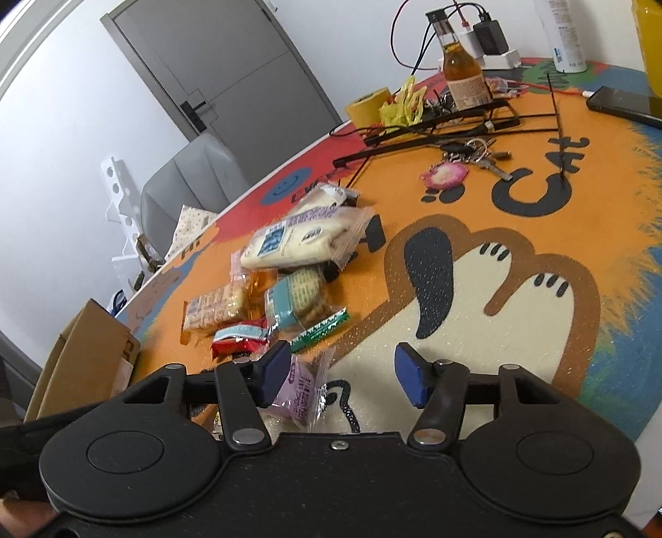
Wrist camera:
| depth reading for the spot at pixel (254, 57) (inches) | 61 |
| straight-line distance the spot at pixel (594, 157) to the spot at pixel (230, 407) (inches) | 12 |
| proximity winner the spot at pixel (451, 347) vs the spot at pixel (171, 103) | spot at pixel (451, 347) |
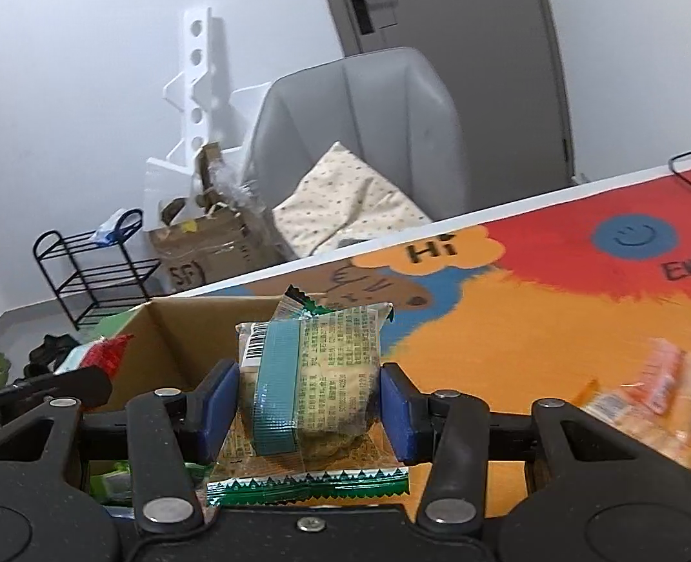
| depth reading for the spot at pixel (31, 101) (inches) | 71 |
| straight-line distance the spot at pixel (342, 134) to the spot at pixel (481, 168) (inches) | 43 |
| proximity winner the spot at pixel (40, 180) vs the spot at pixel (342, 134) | spot at pixel (342, 134) |
